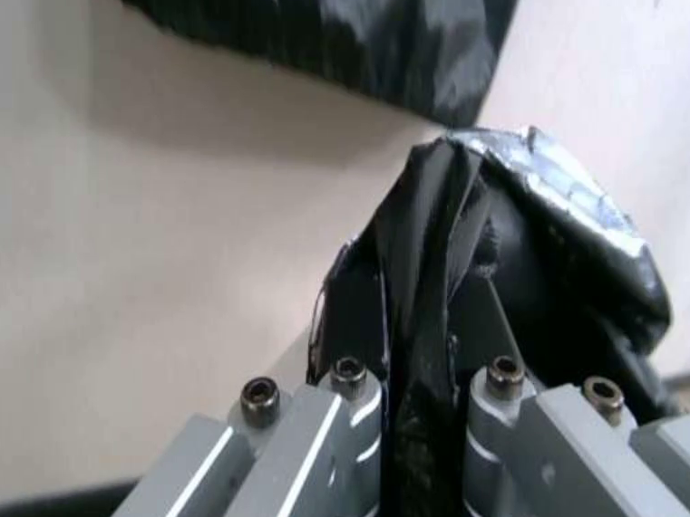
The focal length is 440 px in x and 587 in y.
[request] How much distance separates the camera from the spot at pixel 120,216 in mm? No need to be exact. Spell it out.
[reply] Three hundred twelve millimetres.
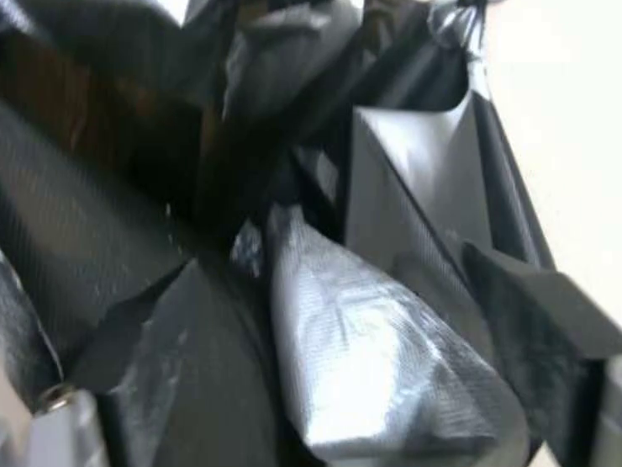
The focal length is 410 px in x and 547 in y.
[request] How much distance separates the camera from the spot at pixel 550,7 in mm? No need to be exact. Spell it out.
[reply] Two hundred sixty-six millimetres.
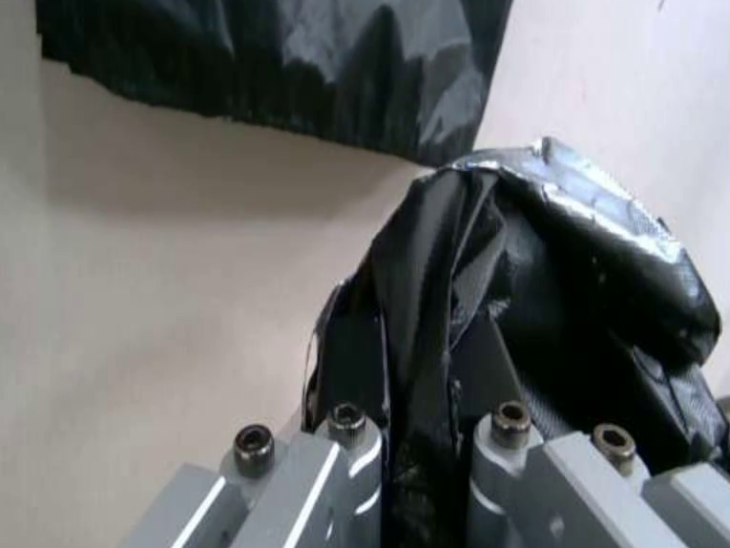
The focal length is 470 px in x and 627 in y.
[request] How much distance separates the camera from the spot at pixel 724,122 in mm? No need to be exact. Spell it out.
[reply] Six hundred fifty-six millimetres.
